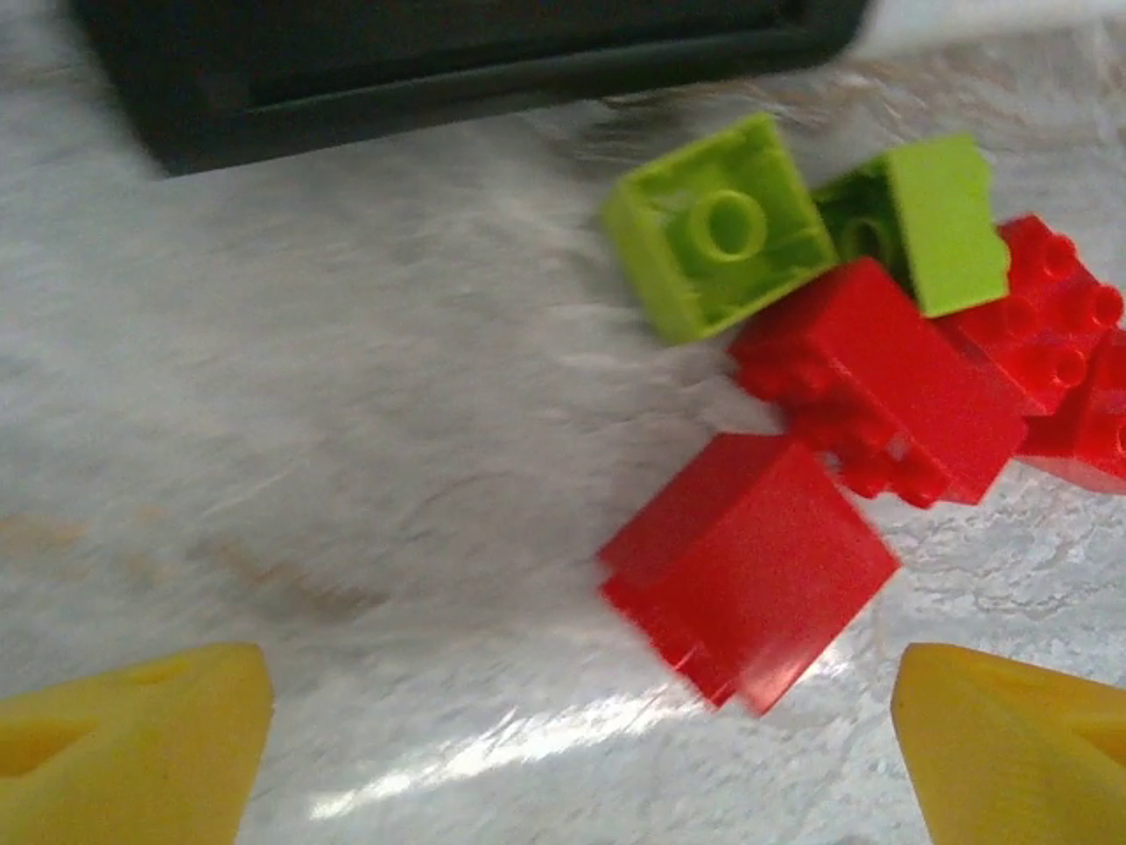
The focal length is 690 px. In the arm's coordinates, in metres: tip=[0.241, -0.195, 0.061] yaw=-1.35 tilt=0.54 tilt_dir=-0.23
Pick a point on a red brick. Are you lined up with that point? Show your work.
Red brick: pixel (748, 565)
Spot straight below the gripper: (521, 606)
Offset right in the picture ≈ 0.033 m
Offset up in the picture ≈ 0.012 m
Picture right, in the arm's axes = (cos(yaw), sin(yaw)) = (cos(-1.35), sin(-1.35)) = (0.219, -0.976)
Picture up, in the arm's axes = (-sin(yaw), cos(yaw)) = (0.976, 0.219)
Move = offset right * picture right + offset up * picture up = 0.033 * (0.219, -0.976) + 0.012 * (0.976, 0.219) = (0.019, -0.030) m
New position = tip + move = (0.241, -0.195) + (0.019, -0.030) = (0.260, -0.225) m
Length of the move = sqrt(0.019^2 + (-0.030)^2) = 0.036 m
Lined up (within 0.02 m)? 0.036 >= 0.02, so no
